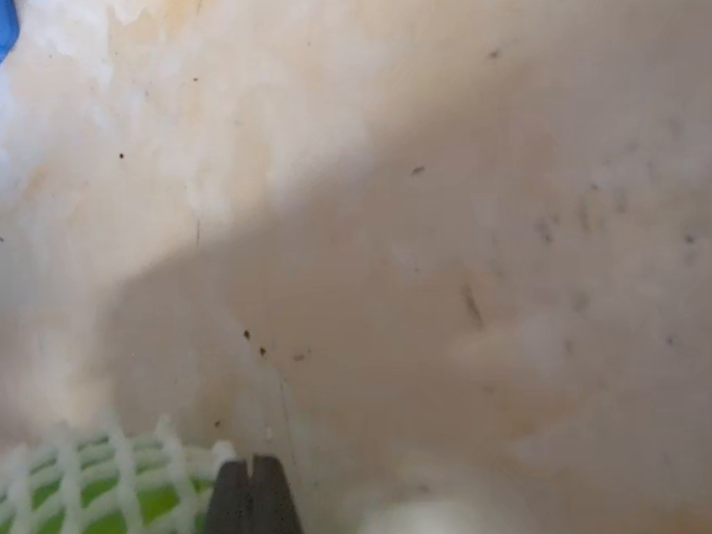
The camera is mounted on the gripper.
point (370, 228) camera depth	11.5cm
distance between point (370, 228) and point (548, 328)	3.5cm
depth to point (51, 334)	17.1cm
